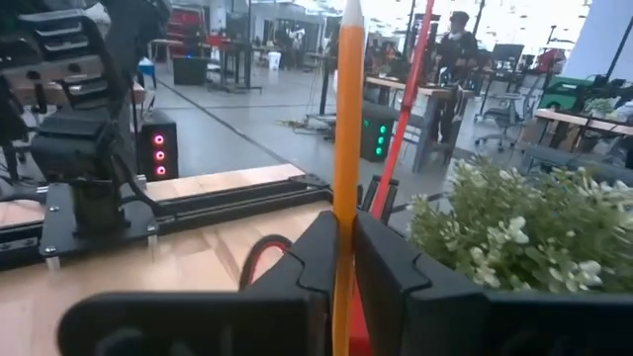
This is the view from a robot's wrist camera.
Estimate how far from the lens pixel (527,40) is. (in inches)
Looks like 148.7 inches.
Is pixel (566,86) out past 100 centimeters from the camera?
yes
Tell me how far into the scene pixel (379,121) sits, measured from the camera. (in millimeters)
Looks like 3347 millimeters.
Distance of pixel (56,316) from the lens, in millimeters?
Pixel (56,316) sits about 315 millimeters away.
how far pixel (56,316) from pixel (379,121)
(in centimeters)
~325.1 centimeters
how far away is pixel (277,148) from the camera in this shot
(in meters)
3.318 meters or so.
